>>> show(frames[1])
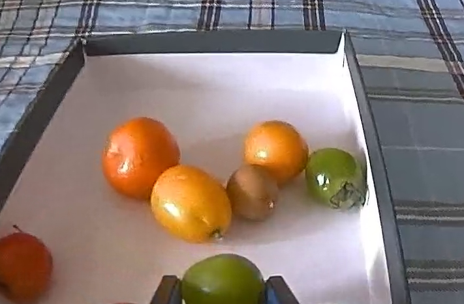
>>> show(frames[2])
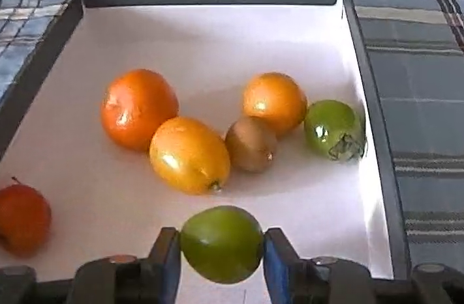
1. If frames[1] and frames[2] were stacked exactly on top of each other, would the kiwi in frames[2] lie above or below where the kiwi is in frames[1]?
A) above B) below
A
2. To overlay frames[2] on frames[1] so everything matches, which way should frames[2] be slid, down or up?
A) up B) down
B
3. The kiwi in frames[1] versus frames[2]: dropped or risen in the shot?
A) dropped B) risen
A
